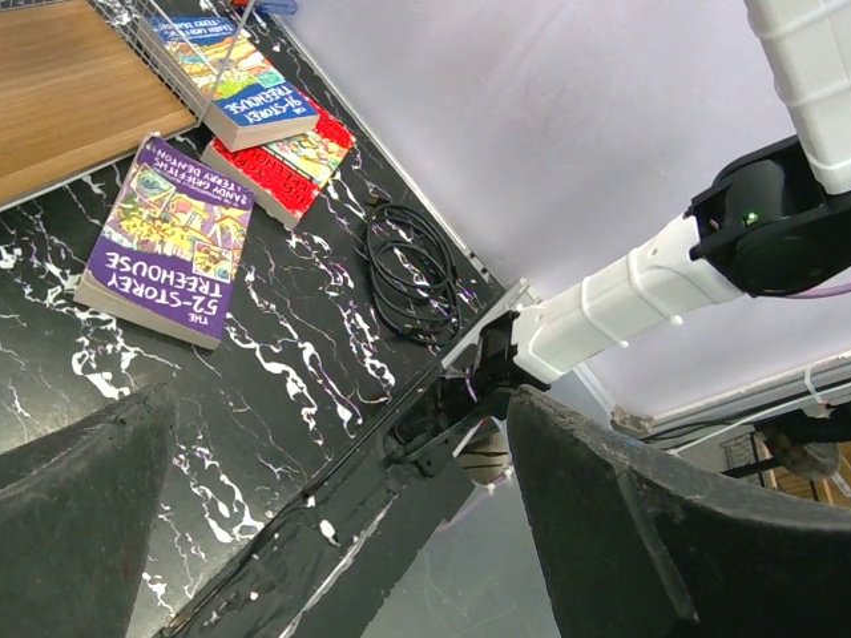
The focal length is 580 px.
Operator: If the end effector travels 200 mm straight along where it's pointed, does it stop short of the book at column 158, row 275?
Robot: Yes.
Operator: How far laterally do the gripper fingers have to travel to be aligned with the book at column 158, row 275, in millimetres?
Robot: 173 left
